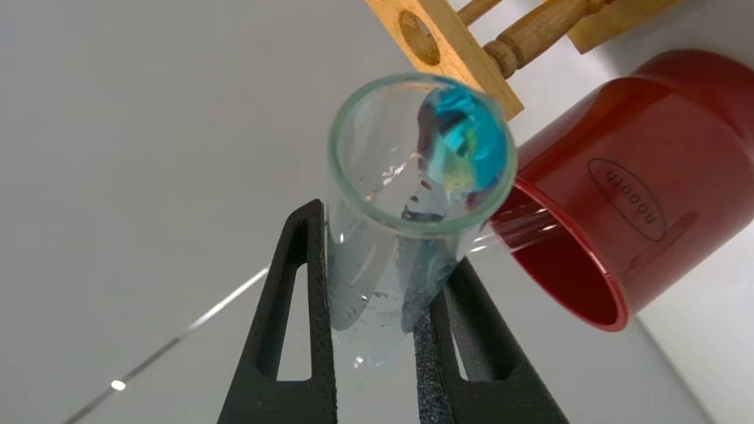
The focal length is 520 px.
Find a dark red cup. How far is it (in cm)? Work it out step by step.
Location: (651, 171)
Edges: (583, 99), (711, 253)
Span in the image = sqrt((711 - 583)^2 + (253 - 99)^2) = 200 px
Real span ≈ 7.4 cm
Depth = focal length * real span / span in the image = 520 * 7.4 / 200 = 19.2 cm
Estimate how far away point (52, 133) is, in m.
0.385
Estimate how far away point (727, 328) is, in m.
0.325
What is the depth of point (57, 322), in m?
0.396
